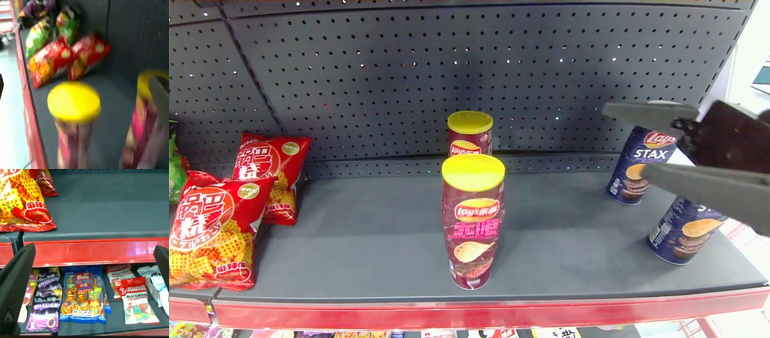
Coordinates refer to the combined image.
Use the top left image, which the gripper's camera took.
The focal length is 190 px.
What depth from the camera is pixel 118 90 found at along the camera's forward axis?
0.604 metres

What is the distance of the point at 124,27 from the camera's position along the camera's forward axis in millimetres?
611

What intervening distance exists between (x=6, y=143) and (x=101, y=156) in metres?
1.377

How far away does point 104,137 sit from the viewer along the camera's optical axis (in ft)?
1.474

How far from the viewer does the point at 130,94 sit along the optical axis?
588 mm

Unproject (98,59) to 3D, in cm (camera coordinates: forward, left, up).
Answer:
(73.9, -5.3, 9.7)

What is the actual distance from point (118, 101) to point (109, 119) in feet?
0.269

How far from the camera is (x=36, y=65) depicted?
654 millimetres

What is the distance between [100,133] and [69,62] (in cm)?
33.2

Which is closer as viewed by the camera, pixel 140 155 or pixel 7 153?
pixel 140 155

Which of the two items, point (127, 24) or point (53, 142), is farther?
point (127, 24)

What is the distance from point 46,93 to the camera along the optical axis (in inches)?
22.88

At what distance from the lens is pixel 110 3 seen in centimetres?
66.0

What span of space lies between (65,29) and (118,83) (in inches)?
17.55

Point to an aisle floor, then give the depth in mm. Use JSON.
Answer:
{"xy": [2, 133], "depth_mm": 1622}

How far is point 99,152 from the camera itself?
0.415 m

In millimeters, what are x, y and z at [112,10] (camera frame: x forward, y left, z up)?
(654, -93, 251)

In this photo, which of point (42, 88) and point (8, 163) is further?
point (8, 163)
